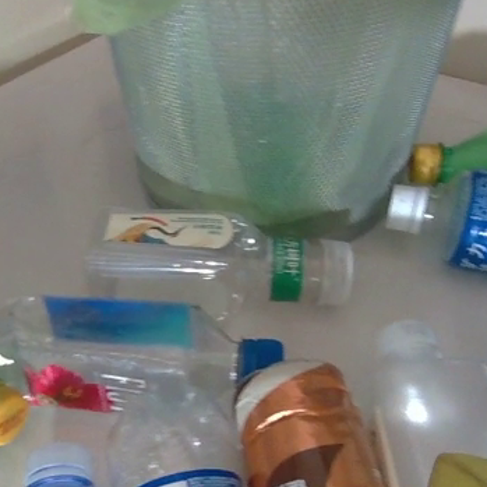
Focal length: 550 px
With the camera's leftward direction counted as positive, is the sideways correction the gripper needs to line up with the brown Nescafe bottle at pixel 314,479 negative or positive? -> Negative
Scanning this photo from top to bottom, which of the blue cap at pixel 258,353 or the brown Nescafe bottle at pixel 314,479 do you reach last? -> The brown Nescafe bottle
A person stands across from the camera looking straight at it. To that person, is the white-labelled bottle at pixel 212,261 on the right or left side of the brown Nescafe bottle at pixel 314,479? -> Right
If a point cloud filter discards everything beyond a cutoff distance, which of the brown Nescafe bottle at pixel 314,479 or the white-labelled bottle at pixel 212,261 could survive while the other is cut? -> The brown Nescafe bottle
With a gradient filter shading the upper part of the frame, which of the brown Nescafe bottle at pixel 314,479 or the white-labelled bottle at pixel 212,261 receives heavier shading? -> The white-labelled bottle
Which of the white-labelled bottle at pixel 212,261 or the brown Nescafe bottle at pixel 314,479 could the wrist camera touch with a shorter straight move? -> The brown Nescafe bottle
